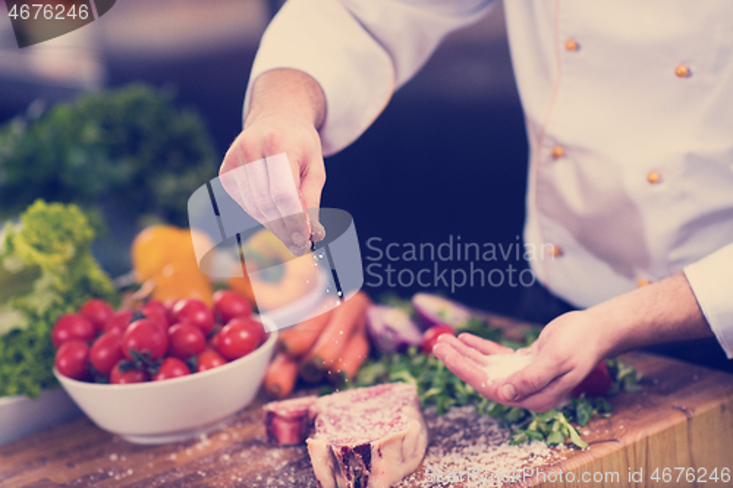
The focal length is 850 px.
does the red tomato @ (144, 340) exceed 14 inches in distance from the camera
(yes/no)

yes

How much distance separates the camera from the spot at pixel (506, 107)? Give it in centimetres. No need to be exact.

The depth is 121 centimetres.

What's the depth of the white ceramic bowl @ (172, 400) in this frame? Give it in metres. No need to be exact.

The white ceramic bowl @ (172, 400) sits about 0.87 metres away.

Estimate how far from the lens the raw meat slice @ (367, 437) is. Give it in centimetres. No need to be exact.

Its depth is about 79 centimetres.

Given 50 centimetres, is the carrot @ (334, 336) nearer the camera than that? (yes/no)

no

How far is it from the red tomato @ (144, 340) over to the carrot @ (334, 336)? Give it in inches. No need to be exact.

Around 8 inches.

